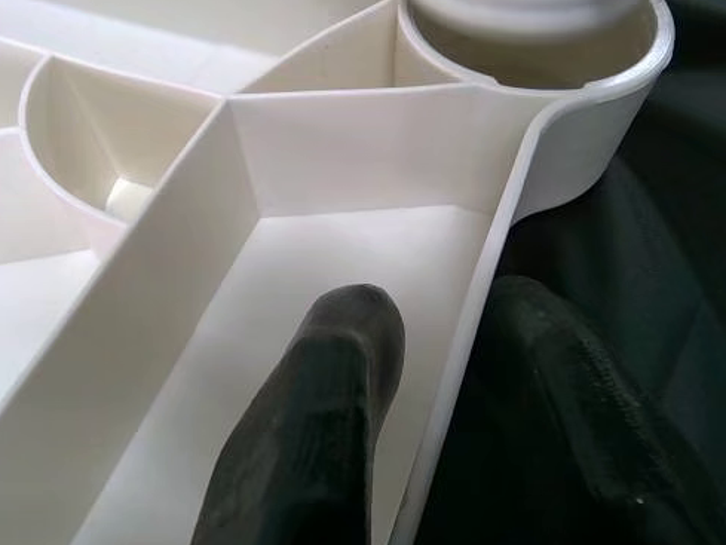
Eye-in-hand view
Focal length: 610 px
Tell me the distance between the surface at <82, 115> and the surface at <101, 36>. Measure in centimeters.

about 6 centimeters

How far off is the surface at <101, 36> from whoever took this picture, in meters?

about 0.19 meters

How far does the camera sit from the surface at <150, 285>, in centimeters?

about 12 centimeters

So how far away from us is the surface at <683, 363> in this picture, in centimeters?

about 11 centimeters

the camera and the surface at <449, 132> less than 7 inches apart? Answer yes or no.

yes

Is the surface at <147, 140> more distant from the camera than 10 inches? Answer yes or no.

no

